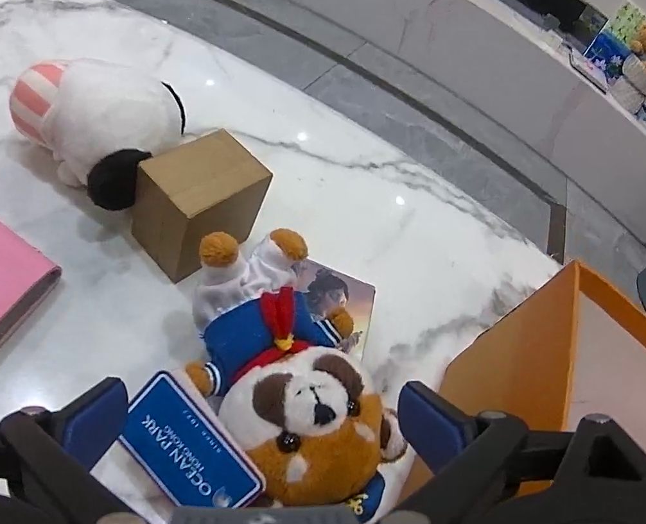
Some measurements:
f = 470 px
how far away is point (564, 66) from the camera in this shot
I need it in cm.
roughly 121 cm
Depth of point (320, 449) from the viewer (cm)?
roughly 16 cm
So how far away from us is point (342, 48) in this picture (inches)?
roughly 53 in
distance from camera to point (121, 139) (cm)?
roughly 23 cm
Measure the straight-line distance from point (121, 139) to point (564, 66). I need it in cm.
roughly 139 cm
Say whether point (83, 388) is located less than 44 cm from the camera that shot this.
yes
